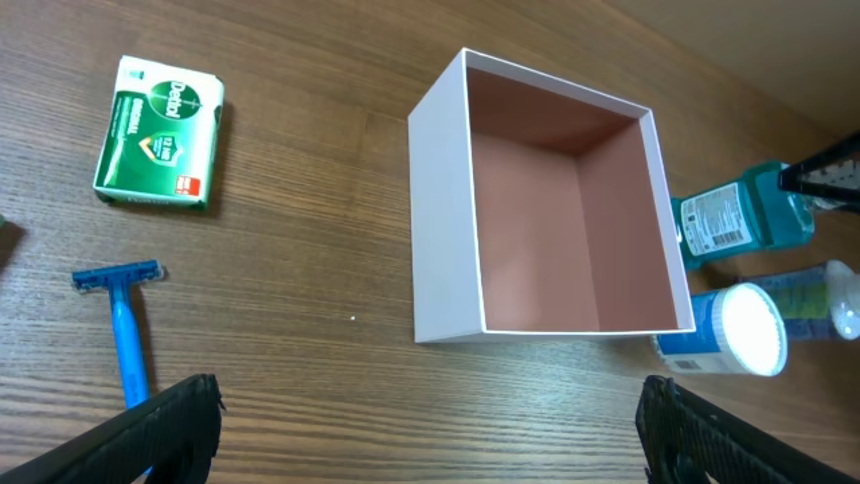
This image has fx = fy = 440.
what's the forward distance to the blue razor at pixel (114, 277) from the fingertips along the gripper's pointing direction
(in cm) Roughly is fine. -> 13
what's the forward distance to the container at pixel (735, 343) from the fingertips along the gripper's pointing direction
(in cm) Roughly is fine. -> 22
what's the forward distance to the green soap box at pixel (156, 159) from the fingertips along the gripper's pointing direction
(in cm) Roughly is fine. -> 17
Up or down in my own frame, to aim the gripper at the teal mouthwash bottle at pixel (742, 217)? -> down
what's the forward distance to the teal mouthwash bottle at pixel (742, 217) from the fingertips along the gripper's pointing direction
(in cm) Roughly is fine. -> 29
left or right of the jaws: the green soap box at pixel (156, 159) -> left
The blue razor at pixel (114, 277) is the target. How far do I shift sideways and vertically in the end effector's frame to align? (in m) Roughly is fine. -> left 0.17, down 0.05
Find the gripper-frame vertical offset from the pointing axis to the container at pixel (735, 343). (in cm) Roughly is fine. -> down 16
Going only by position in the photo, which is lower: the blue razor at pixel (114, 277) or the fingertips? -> the fingertips
